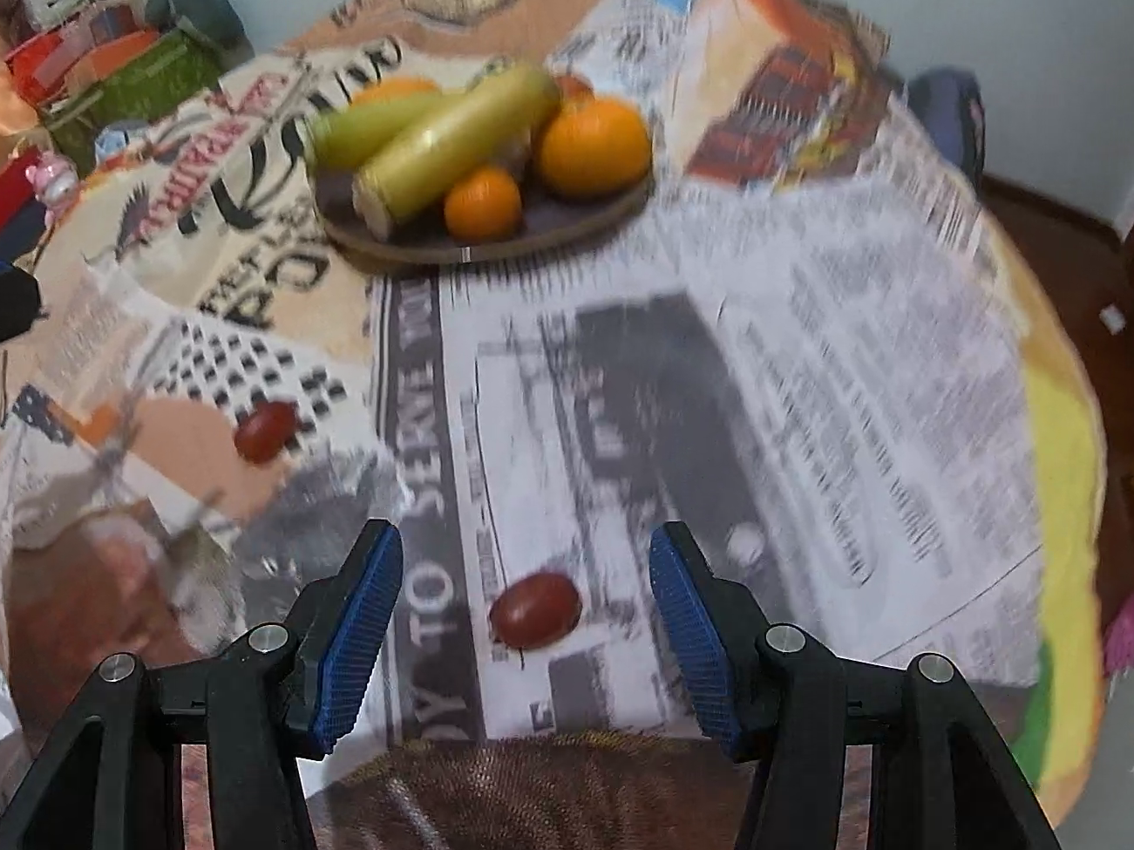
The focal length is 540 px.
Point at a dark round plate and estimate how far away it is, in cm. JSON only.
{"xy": [438, 244], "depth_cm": 24.6}
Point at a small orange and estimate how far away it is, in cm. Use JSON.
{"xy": [482, 209], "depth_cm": 23.5}
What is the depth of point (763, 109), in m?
0.315
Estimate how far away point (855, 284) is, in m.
0.220
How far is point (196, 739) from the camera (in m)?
0.059
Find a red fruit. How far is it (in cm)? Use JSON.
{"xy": [539, 607], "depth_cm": 14.9}
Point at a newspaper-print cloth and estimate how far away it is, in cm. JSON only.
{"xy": [811, 358], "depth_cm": 20.1}
